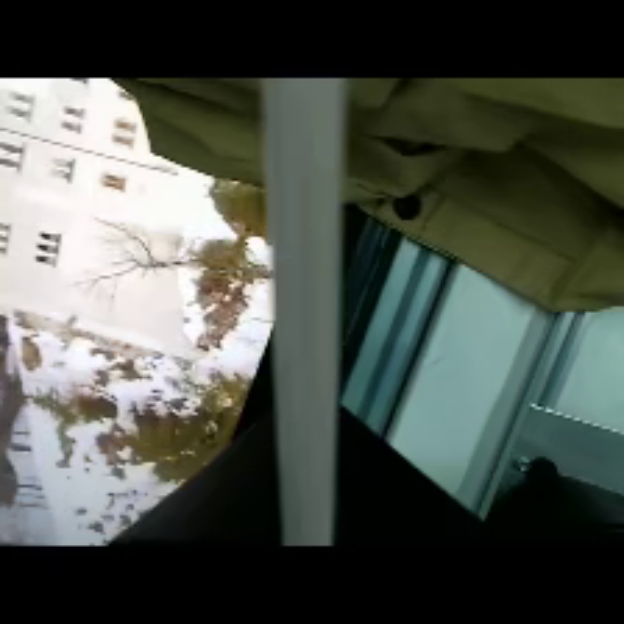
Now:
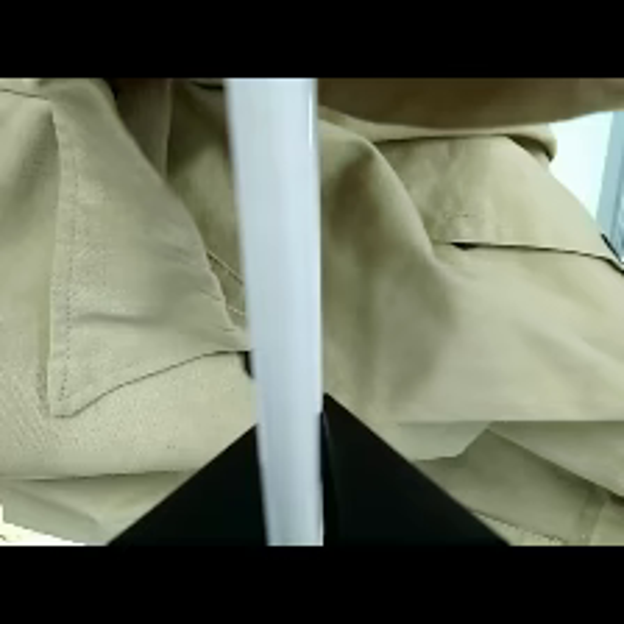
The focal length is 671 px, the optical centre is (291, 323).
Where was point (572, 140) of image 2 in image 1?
out of view
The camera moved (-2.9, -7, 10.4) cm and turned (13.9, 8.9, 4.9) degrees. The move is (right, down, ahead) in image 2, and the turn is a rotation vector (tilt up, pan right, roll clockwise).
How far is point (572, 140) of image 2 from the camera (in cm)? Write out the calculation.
In image 1: out of view, so can't triangulate
Depth ~ 38.7 cm
